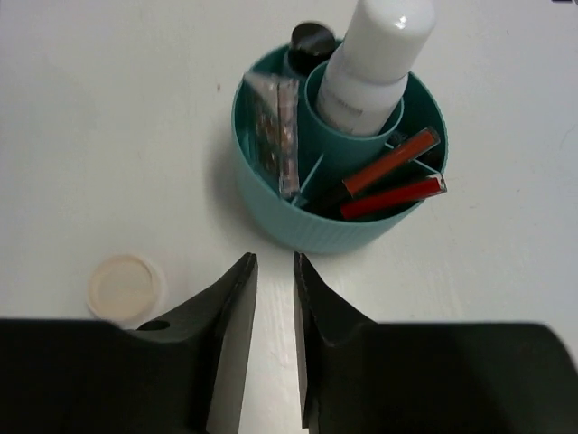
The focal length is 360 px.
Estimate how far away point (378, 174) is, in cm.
22.5
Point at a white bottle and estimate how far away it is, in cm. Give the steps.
Position in the image: (364, 81)
Edges: (342, 45), (407, 75)
Size in the image = sqrt((407 - 342)^2 + (75 - 45)^2) = 72 px
Actual size: about 3.5 cm
Depth = focal length * actual size / size in the image = 360 * 3.5 / 72 = 17.5 cm
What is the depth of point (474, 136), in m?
0.371
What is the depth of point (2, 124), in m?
0.302
